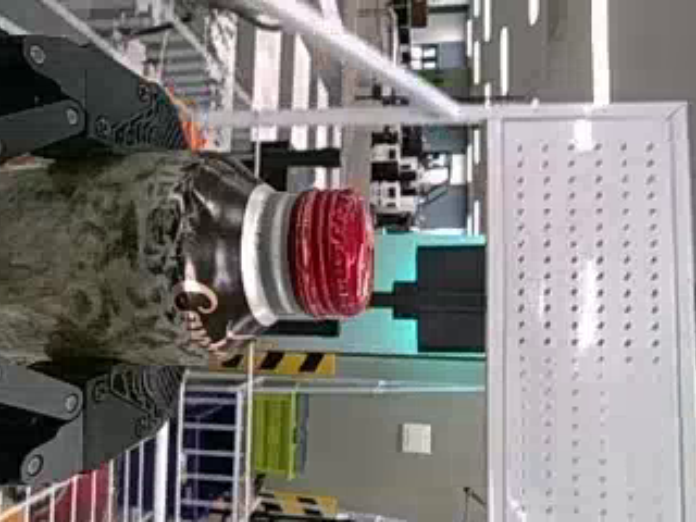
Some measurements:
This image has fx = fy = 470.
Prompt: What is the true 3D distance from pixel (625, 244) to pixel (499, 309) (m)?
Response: about 0.139 metres

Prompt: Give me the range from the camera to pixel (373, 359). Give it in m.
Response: about 2.124 metres

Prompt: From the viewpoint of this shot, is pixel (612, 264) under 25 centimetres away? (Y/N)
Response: N

